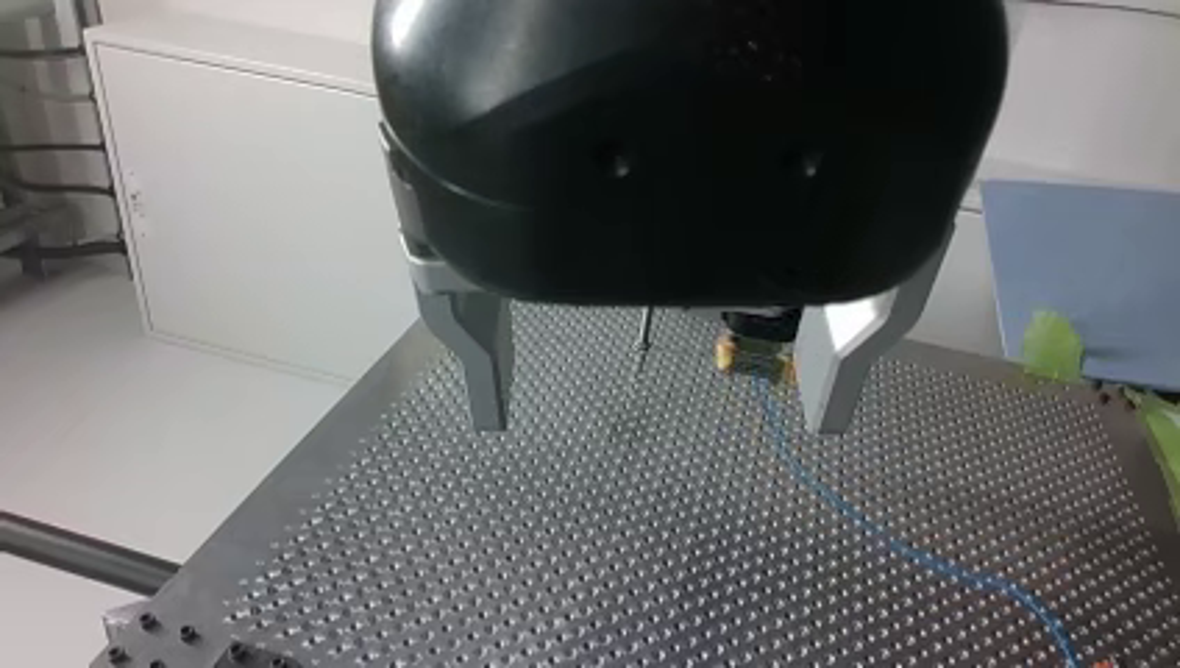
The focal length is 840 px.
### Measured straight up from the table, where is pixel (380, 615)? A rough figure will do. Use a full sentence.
Pixel (380, 615) is 0 cm above the table.

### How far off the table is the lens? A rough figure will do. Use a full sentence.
The camera is 50 cm above the table.

